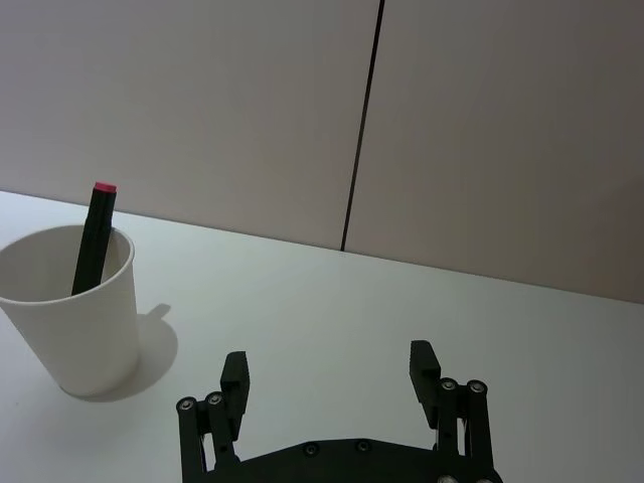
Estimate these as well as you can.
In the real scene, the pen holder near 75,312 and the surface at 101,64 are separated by 28.5 cm, point to point.
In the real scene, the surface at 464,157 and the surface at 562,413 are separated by 25.3 cm, point to point.
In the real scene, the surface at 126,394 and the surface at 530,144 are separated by 42.7 cm, point to point.
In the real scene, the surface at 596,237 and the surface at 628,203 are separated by 4.6 cm, point to point.
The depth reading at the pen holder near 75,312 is 24.8 cm.
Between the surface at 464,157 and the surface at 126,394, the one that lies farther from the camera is the surface at 464,157.
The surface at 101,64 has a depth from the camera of 40.5 cm.
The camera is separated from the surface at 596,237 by 42.8 cm.
